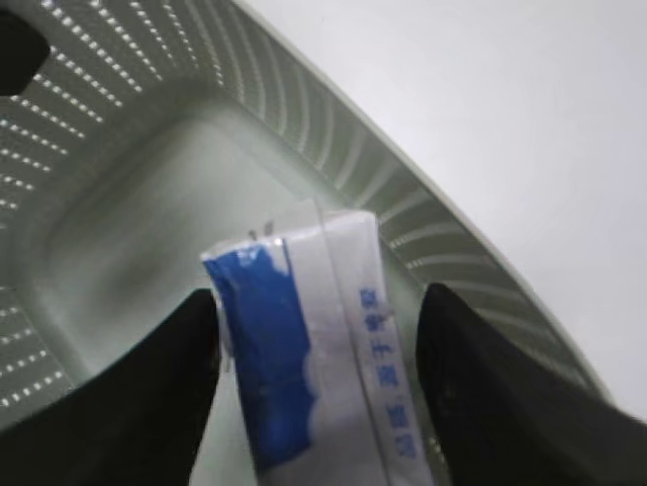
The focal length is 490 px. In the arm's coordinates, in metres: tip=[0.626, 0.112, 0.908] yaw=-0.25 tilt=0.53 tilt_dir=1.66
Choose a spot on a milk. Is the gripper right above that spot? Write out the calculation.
Milk: at (274, 334)
Where the gripper would land: (320, 328)
Error right in the picture ≈ -0.008 m
Error up in the picture ≈ 0.001 m
Picture right, in the arm's axes = (cos(yaw), sin(yaw)) = (cos(-0.25), sin(-0.25)) = (0.969, -0.247)
Picture up, in the arm's axes = (-sin(yaw), cos(yaw)) = (0.247, 0.969)
Move = error right * picture right + error up * picture up = -0.008 * (0.969, -0.247) + 0.001 * (0.247, 0.969) = (-0.008, 0.003) m
New position = tip + move = (0.626, 0.112) + (-0.008, 0.003) = (0.618, 0.115) m
Length of the move = sqrt((-0.008)^2 + 0.003^2) = 0.009 m
Lined up (within 0.02 m)? 0.009 < 0.02, so yes
